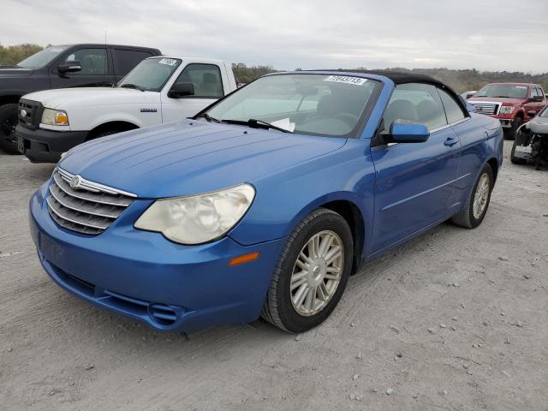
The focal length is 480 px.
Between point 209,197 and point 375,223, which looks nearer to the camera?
point 209,197

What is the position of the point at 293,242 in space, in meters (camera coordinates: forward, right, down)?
(2.55, 0.10, 0.20)

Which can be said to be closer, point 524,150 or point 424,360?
point 424,360

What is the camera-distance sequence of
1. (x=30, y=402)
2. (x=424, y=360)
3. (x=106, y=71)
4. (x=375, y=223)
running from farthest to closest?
(x=106, y=71) → (x=375, y=223) → (x=424, y=360) → (x=30, y=402)

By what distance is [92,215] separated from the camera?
243 cm

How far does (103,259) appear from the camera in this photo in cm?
227

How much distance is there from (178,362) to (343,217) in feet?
4.35

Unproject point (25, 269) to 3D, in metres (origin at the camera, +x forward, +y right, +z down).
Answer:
(3.55, -1.84, 0.47)

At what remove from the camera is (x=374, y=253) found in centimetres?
332

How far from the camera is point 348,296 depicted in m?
3.35

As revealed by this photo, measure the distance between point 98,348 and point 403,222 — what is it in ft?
7.26

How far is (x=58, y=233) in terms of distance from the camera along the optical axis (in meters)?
2.50

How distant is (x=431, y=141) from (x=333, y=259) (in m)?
1.51

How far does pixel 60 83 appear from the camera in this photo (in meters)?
7.94

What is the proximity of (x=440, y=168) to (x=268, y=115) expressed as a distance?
1.45 meters

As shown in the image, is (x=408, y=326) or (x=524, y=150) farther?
(x=524, y=150)

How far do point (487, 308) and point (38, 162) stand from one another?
5.36 metres

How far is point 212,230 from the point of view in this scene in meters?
2.26

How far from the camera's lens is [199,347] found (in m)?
2.69

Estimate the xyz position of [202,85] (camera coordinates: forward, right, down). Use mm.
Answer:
(6992, -1044, -1757)

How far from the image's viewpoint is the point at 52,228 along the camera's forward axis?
2561 mm

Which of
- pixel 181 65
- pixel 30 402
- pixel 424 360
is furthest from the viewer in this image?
pixel 181 65

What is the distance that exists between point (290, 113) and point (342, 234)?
112cm
